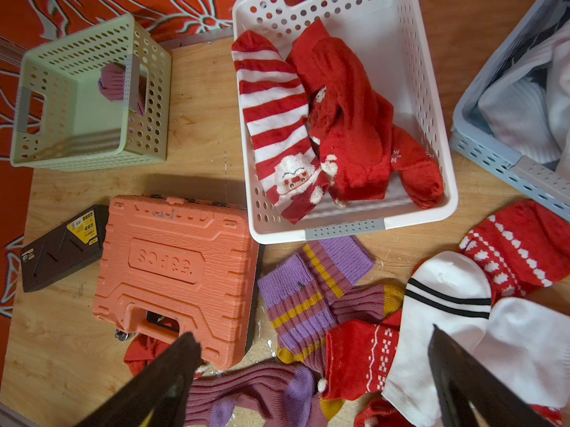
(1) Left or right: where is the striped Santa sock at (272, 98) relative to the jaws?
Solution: left
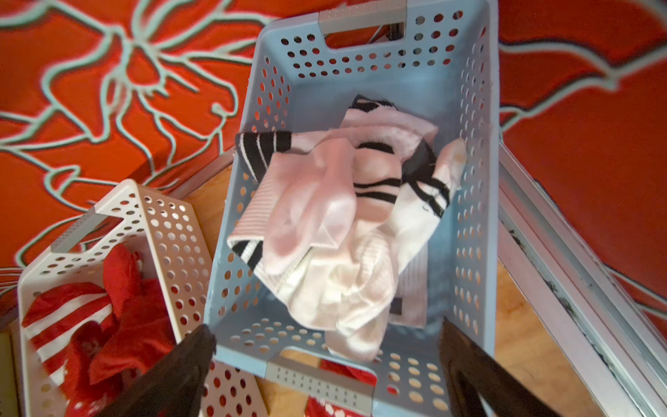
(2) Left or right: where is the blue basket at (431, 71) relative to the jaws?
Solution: right
